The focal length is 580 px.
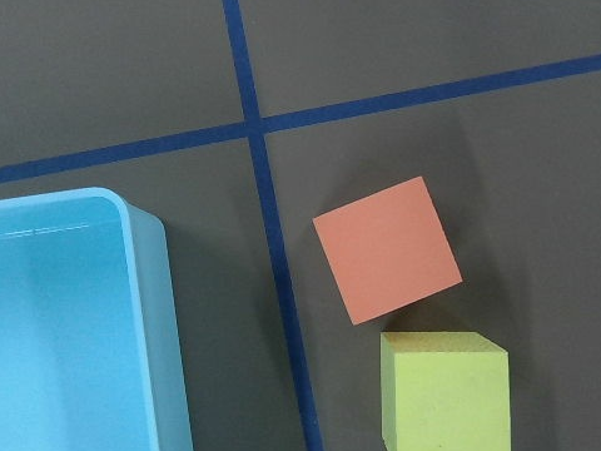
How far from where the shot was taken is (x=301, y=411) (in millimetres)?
369

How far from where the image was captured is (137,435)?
0.367m

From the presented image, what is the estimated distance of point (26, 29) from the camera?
36.8 centimetres

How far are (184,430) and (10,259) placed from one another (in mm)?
150

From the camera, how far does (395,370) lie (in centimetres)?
31.4

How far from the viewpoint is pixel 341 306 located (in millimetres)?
368

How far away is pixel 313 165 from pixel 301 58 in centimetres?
6.9

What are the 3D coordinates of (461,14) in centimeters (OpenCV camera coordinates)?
(10.3, -13.6, 36.5)

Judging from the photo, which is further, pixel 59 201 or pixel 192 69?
pixel 192 69

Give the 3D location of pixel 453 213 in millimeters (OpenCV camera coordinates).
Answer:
(97, -8, 366)

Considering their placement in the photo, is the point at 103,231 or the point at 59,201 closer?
the point at 59,201

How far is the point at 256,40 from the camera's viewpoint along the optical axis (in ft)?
1.202

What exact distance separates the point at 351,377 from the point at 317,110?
17.0cm

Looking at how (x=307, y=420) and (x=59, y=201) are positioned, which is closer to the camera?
(x=59, y=201)

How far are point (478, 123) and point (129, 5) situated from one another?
0.770 ft

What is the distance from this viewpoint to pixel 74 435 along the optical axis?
0.367 meters

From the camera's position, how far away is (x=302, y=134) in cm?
36.7

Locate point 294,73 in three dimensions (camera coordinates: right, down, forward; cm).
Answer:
(-0.4, -9.7, 36.6)

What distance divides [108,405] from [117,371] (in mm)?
21

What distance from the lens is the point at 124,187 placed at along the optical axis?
1.209ft

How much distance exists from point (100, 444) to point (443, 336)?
22.0 cm
